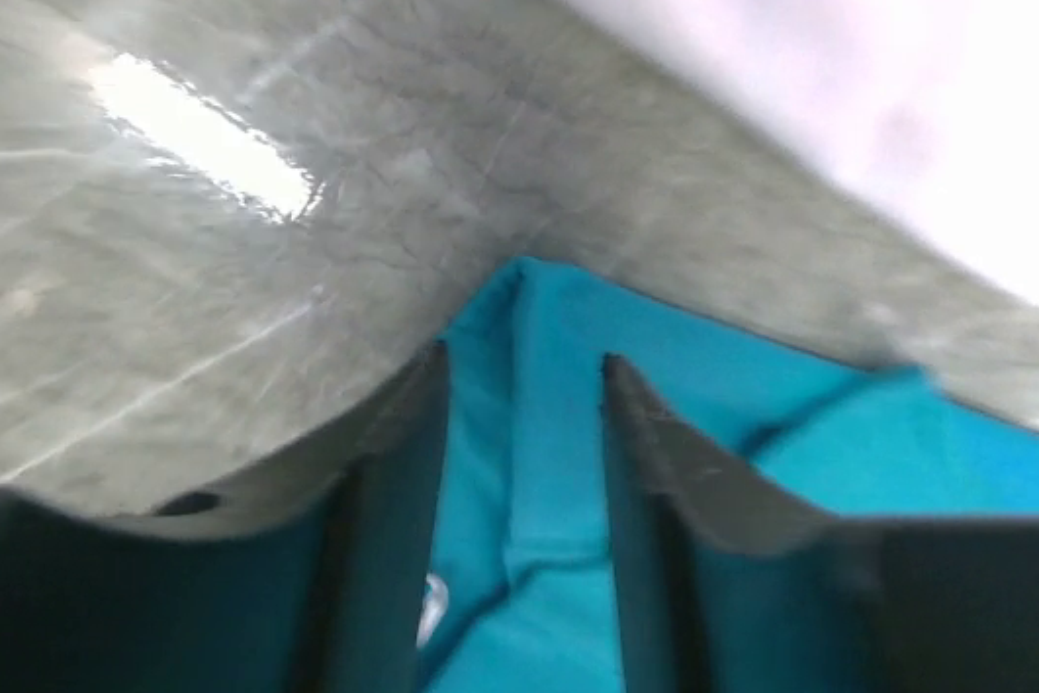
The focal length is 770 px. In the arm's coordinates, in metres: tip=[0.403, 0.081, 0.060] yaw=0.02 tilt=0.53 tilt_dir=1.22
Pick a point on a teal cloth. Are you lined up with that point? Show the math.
Teal cloth: pixel (521, 658)
Where the gripper would land: (493, 275)
Error right in the picture ≈ 0.004 m
Error up in the picture ≈ -0.126 m
Picture right, in the arm's axes = (cos(yaw), sin(yaw)) = (cos(0.02), sin(0.02)) = (1.000, 0.020)
Picture up, in the arm's axes = (-sin(yaw), cos(yaw)) = (-0.020, 1.000)
Move = error right * picture right + error up * picture up = 0.004 * (1.000, 0.020) + (-0.126) * (-0.020, 1.000) = (0.007, -0.126) m
Target = tip + move = (0.403, 0.081) + (0.007, -0.126) = (0.410, -0.045) m
Length of the move = sqrt(0.007^2 + (-0.126)^2) = 0.126 m
Lined up (within 0.02 m)? 0.126 >= 0.02, so no
